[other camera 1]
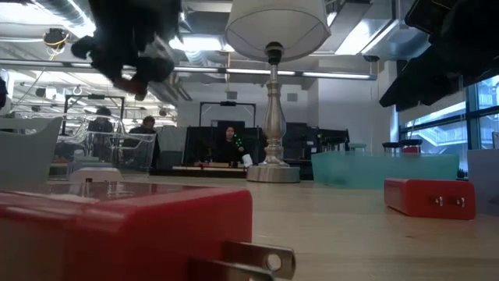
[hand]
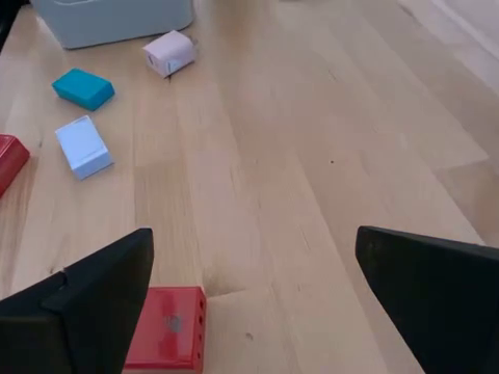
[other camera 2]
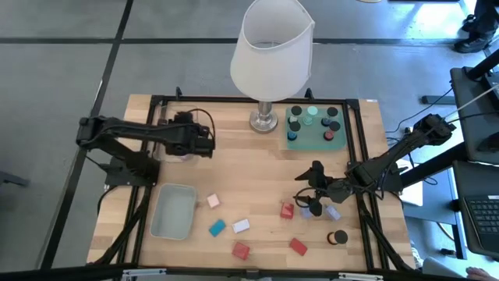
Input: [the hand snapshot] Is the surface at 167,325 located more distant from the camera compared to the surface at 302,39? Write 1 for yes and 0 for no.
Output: 0
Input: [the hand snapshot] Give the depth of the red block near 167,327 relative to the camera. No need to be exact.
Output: 7 inches
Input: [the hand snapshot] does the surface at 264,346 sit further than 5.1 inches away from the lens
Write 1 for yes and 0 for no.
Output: 1
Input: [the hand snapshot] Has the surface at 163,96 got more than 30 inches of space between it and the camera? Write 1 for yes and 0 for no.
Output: 0
